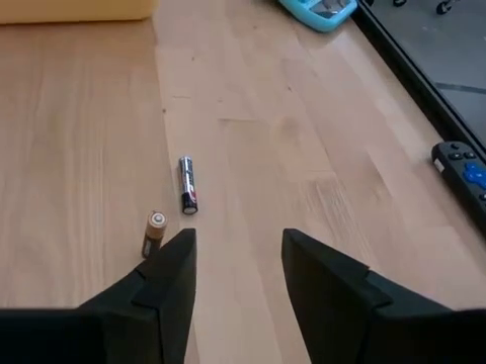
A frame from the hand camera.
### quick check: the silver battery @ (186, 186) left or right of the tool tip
left

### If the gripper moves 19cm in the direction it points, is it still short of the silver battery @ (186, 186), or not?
no

